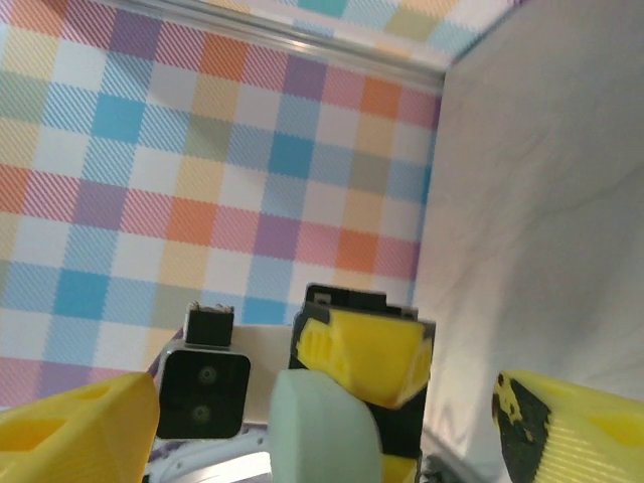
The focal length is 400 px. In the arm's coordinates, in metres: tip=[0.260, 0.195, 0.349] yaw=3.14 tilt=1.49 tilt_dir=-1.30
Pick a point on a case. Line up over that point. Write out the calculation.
Case: at (322, 432)
Spot straight below the gripper: right of the picture
Offset right in the picture ~ -0.017 m
Offset up in the picture ~ -0.002 m
Picture right, in the arm's axes = (cos(yaw), sin(yaw)) = (cos(3.14), sin(3.14)) = (-1.000, 0.002)
Picture up, in the arm's axes = (-sin(yaw), cos(yaw)) = (-0.002, -1.000)
Move = offset right * picture right + offset up * picture up = -0.017 * (-1.000, 0.002) + (-0.002) * (-0.002, -1.000) = (0.017, 0.002) m
Goal = tip + move = (0.260, 0.195) + (0.017, 0.002) = (0.277, 0.197) m
Distance to move = sqrt(0.017**2 + 0.002**2) = 0.017 m
Lined up before the move (within 0.02 m)? 0.017 < 0.02, so yes
